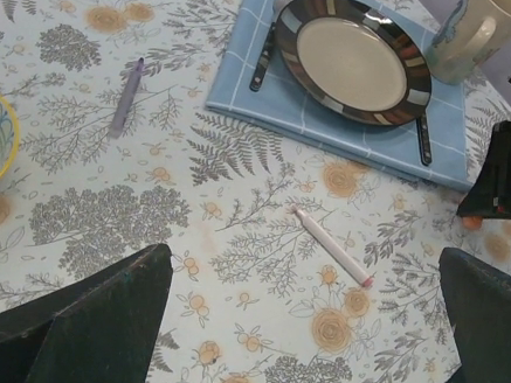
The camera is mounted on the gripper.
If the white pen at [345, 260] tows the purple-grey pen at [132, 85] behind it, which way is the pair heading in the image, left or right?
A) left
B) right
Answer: B
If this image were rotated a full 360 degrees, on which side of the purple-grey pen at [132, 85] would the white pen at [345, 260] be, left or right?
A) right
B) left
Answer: A
